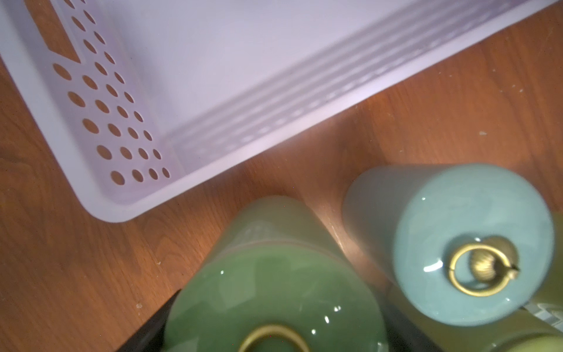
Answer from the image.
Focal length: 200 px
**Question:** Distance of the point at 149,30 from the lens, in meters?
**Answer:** 0.169 m.

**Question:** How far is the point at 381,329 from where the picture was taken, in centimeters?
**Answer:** 6.8 cm or so.

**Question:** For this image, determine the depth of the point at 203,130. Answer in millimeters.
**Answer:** 177 mm.

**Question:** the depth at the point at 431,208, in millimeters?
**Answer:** Roughly 93 mm from the viewpoint.

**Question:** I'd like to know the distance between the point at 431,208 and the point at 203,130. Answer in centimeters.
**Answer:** It's about 17.1 cm.

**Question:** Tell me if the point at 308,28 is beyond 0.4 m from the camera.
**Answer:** Nope

